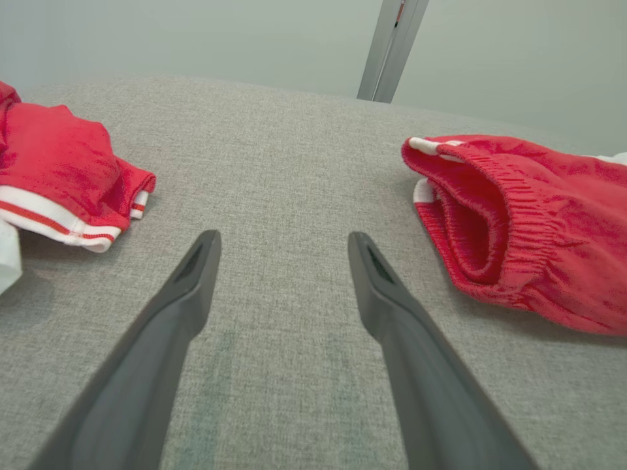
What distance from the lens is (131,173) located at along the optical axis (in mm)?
163

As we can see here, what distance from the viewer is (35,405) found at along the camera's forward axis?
0.11 meters

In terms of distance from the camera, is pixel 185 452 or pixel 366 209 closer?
pixel 185 452

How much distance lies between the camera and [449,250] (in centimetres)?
18.4

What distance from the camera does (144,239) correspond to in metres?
0.16

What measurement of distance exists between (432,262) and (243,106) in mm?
213

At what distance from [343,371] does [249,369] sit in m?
0.04

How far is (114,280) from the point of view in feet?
0.47

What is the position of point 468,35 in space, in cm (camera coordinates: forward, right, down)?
(57.2, 27.3, -35.3)

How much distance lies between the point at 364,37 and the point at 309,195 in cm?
50.4

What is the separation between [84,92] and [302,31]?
423mm

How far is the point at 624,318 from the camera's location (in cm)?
14.5

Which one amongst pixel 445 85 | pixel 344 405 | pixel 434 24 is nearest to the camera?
pixel 344 405

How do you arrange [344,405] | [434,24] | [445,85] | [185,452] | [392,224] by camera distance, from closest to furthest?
[185,452] < [344,405] < [392,224] < [434,24] < [445,85]

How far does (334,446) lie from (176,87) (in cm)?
32.3

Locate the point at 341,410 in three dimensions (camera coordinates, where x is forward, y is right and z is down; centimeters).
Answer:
(12.9, 1.1, 6.9)

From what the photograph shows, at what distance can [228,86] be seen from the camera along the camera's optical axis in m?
0.32

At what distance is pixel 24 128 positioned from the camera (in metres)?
0.15

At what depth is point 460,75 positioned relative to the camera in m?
0.62

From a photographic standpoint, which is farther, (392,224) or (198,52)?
(198,52)

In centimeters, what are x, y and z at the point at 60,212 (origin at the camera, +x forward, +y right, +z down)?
(13.0, -11.5, -1.0)

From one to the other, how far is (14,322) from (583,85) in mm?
883
